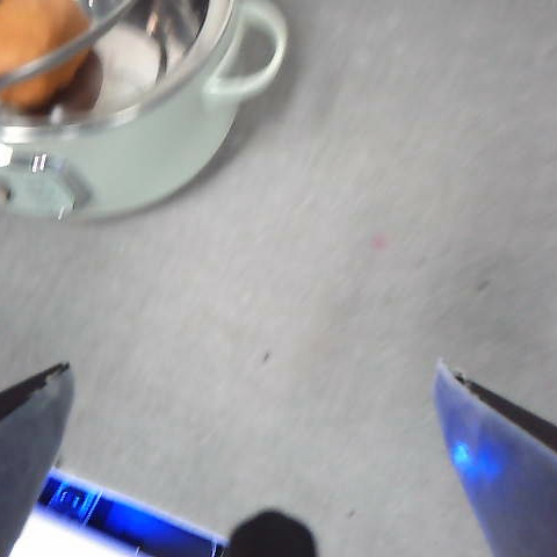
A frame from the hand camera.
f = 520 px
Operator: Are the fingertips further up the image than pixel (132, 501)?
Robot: yes
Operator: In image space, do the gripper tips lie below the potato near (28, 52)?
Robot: yes
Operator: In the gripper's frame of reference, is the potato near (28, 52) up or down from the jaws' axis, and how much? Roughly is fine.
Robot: up: 8 cm
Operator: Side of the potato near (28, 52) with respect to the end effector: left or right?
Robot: left
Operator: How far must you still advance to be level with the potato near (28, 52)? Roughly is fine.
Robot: around 25 cm
